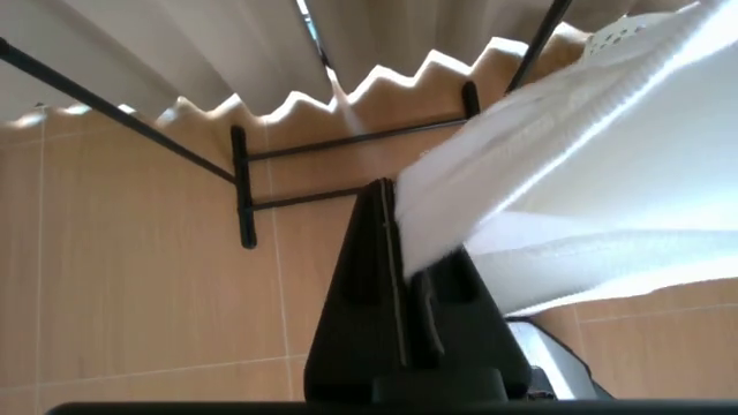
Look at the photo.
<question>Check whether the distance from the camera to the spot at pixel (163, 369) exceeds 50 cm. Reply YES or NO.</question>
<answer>YES</answer>
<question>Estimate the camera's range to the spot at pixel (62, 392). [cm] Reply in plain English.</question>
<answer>Looking through the camera, the spot at pixel (62, 392) is about 108.9 cm away.</answer>
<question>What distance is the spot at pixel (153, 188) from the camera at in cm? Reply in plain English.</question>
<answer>The photo places the spot at pixel (153, 188) at a depth of 119.7 cm.</answer>
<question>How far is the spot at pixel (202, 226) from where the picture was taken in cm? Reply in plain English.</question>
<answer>The photo places the spot at pixel (202, 226) at a depth of 115.1 cm.</answer>
